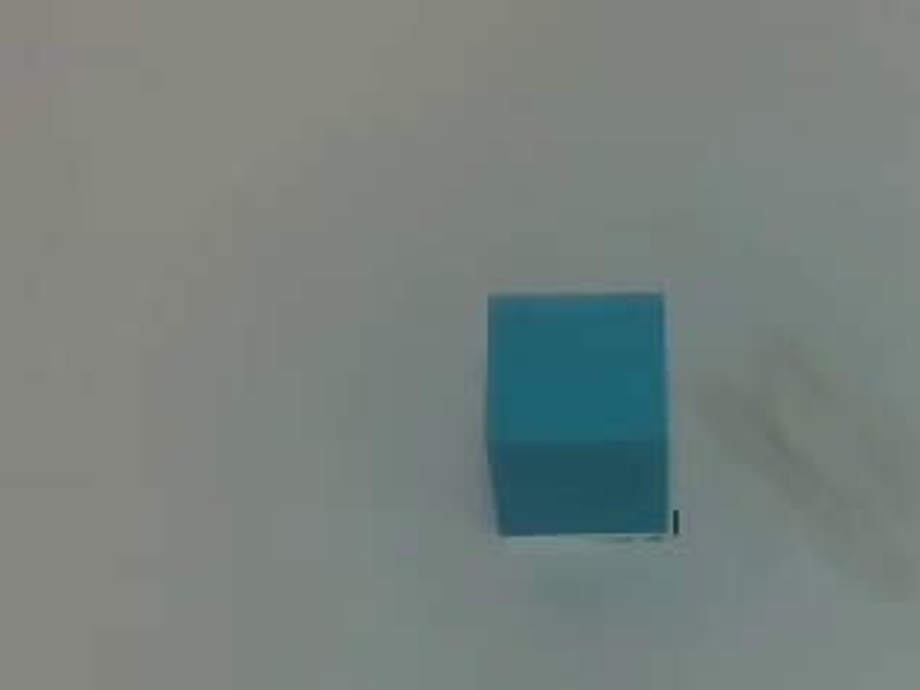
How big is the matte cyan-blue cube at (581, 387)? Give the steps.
True span ≈ 5.6 cm
Opposite edges: (581, 294), (581, 537)
Span in the image = 537 - 294 = 243 px
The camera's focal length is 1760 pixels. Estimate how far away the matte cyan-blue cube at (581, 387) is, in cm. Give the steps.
Distance = focal length * true span / span in the image = 1760 * 5.6 / 243 = 40.6 cm
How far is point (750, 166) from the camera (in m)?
0.470
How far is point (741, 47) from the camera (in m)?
0.494
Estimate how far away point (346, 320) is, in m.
0.444
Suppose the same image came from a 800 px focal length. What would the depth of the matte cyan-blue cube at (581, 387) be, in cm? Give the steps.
Distance = focal length * true span / span in the image = 800 * 5.6 / 243 = 18.4 cm
